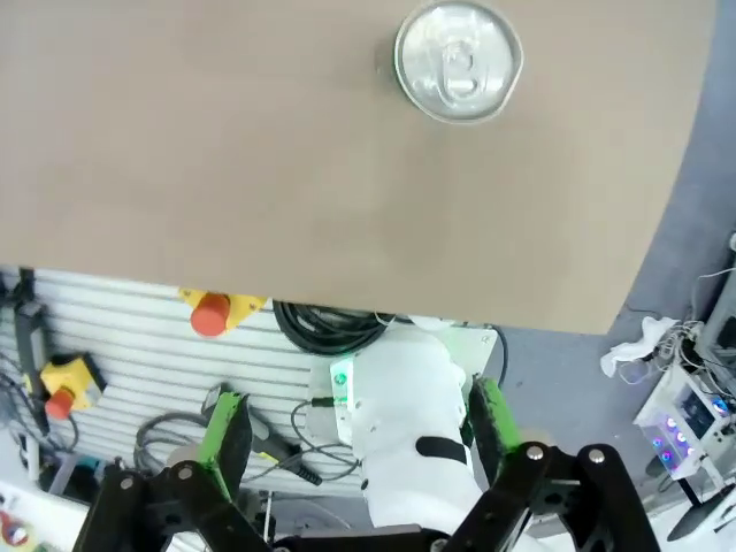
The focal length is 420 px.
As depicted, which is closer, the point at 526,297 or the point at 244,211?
the point at 244,211

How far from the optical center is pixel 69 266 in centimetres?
31.5

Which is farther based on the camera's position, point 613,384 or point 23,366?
point 613,384

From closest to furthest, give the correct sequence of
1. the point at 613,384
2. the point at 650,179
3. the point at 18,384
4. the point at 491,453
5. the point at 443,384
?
the point at 491,453
the point at 650,179
the point at 443,384
the point at 18,384
the point at 613,384

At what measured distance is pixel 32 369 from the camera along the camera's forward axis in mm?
486

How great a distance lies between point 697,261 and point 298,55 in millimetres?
1906

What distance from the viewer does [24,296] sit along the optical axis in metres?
0.47

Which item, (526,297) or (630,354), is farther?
(630,354)

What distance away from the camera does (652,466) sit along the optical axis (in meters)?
2.17

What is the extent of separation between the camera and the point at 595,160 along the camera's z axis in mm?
294

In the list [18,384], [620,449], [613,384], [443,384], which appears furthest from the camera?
[620,449]

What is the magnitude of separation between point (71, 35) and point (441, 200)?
12.75 inches

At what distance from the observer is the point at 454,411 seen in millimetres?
450

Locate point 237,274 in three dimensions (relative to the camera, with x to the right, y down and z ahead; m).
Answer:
(-0.107, -0.008, 0.331)

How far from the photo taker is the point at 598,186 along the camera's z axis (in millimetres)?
306

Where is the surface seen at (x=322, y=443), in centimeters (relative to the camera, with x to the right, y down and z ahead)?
(-7.0, 25.2, 62.3)

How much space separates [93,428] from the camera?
0.61 metres

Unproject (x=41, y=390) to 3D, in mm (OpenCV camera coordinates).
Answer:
(-521, 170, 505)

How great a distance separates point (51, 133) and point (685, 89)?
0.54 metres

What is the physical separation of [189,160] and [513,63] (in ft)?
0.81

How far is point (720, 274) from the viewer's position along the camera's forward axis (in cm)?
146.1

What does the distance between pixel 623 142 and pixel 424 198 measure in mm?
180

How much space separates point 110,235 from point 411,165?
10.01 inches
